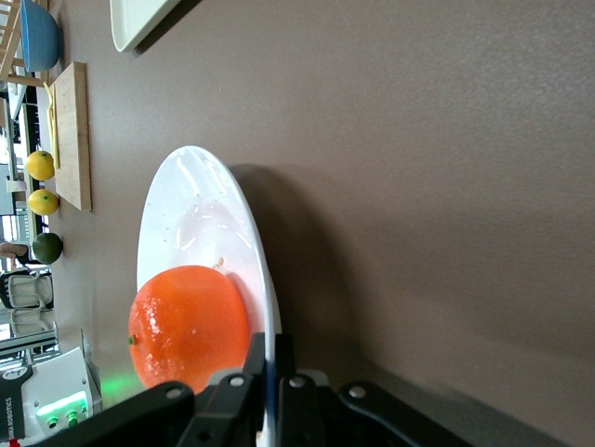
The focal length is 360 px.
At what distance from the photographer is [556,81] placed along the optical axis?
0.101 meters

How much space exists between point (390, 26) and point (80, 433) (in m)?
0.169

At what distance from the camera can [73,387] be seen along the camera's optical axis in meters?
0.689

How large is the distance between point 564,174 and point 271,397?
11.7 centimetres

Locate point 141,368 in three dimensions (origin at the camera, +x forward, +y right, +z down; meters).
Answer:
(0.175, -0.077, 0.070)

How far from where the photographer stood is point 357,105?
0.512 ft

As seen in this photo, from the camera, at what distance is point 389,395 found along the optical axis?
110 millimetres

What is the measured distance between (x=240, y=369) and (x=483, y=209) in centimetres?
10.0

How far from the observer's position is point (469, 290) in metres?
0.124

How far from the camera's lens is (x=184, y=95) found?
0.290 m

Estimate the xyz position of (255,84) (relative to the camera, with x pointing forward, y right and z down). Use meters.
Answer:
(0.213, -0.027, -0.084)

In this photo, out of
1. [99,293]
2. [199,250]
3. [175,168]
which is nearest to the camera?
[175,168]

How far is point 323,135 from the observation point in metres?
0.173

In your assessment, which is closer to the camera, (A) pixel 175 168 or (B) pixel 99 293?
(A) pixel 175 168

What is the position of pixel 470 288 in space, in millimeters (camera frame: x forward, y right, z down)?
(124, 59, 22)

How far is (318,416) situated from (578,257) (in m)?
0.085

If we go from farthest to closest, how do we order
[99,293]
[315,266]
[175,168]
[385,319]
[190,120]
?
[99,293] → [190,120] → [175,168] → [315,266] → [385,319]

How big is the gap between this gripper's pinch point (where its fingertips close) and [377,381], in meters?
0.046

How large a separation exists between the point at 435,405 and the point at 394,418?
0.158 feet

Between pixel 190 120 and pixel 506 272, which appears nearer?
pixel 506 272

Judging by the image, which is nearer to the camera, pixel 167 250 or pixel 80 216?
pixel 167 250

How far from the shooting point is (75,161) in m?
0.617

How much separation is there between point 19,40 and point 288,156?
951 mm

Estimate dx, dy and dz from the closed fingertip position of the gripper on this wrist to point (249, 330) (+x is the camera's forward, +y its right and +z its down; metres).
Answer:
(0.022, -0.015, -0.006)

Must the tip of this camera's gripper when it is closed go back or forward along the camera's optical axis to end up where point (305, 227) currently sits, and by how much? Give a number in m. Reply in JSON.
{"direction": "forward", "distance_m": 0.022}

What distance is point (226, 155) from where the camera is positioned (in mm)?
245

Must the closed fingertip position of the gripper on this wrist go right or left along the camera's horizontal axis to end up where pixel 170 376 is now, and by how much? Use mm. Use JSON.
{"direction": "left", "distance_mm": 50}
